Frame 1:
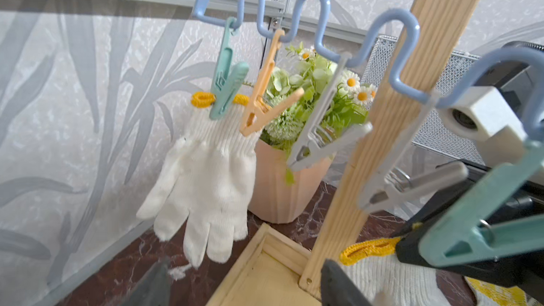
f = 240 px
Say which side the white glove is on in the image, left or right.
left
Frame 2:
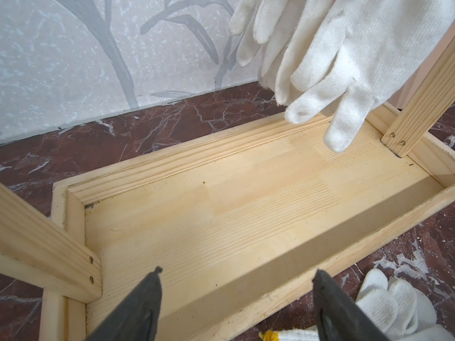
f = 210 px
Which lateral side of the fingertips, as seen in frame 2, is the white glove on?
right
